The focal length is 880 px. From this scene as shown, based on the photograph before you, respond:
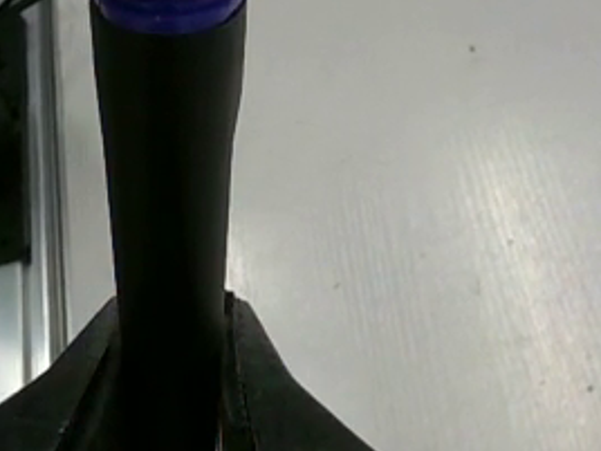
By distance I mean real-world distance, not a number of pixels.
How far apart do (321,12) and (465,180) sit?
0.509 feet

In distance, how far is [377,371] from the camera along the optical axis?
488 mm

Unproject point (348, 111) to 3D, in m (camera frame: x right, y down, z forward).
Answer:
(0.029, -0.071, 0.554)

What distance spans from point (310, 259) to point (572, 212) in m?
0.147

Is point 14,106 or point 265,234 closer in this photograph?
point 265,234

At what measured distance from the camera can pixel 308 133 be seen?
554 millimetres

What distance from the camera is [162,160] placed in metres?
0.094

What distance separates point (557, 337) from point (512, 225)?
6.7cm

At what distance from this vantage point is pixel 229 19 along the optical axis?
0.089 metres

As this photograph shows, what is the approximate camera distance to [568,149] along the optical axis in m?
0.515

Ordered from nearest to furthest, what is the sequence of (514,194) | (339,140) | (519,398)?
(519,398) < (514,194) < (339,140)

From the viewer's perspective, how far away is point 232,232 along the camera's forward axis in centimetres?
53.9

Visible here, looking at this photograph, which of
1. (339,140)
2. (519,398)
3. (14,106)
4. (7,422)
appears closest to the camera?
(7,422)

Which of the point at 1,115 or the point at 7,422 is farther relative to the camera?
the point at 1,115

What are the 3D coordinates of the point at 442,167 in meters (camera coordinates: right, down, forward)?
(0.082, -0.034, 0.527)

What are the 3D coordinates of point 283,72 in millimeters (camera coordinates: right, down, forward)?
(-12, -99, 574)

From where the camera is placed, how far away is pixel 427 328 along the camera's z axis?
0.492 metres

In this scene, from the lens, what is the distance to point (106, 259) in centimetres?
55.0

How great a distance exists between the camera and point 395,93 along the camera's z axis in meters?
0.552

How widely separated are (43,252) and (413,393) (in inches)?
9.71

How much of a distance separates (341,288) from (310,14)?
19.3cm

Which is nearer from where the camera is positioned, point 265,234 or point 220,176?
point 220,176

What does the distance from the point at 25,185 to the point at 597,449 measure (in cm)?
37.5
